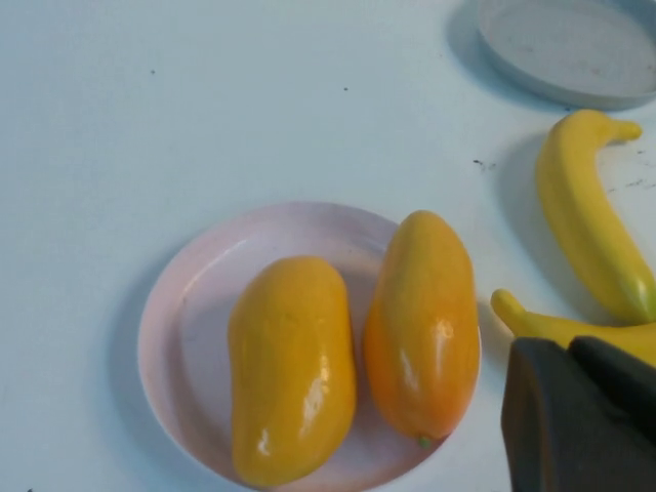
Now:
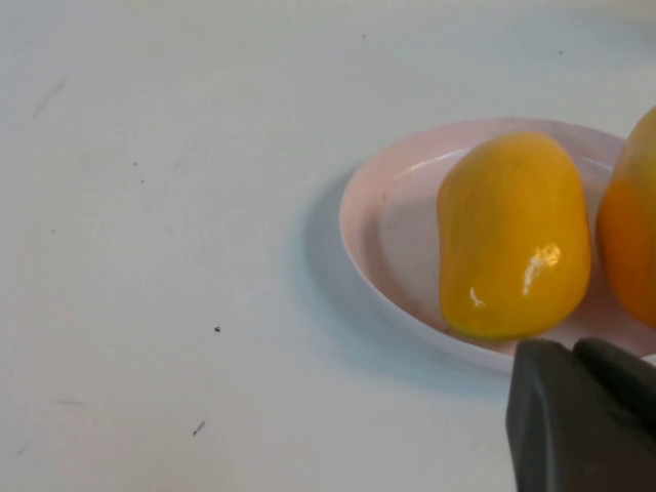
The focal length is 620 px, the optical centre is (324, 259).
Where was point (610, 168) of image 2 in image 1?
[381, 249]
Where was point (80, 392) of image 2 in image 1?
out of view
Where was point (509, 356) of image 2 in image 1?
[295, 490]
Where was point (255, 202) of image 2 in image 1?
[56, 321]
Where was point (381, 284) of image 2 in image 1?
[187, 410]
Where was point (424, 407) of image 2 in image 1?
out of view
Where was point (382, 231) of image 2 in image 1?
[185, 343]
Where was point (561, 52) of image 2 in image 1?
[344, 91]
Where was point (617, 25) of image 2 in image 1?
[396, 49]
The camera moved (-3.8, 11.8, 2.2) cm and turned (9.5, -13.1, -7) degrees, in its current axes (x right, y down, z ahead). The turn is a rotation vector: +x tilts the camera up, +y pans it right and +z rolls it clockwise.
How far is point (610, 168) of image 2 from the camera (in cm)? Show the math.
In image 1: (381, 249)
Lens distortion: small
Corrected for the turn = (381, 249) rotated by (-9.5, 13.1, 7) degrees = (526, 371)
Parallax in y = 371 − 168 = 203 px
Pixels from centre = 371 − 259 = 112 px
Depth = (focal length × move down − pixels from centre × move ahead) ÷ parallax = (620 × 11.8 − 112 × 2.2) ÷ 203 = (7316 − 246.4) ÷ 203 = 7069.6 ÷ 203 = 34.8 cm
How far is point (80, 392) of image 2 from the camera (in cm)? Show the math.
In image 1: out of view, so can't triangulate
Depth by eye ≈ 26.6 cm
